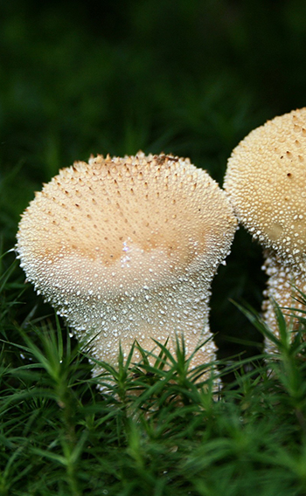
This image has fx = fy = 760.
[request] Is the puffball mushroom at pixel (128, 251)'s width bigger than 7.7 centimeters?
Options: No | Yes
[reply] No
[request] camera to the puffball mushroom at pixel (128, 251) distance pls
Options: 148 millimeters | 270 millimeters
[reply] 148 millimeters
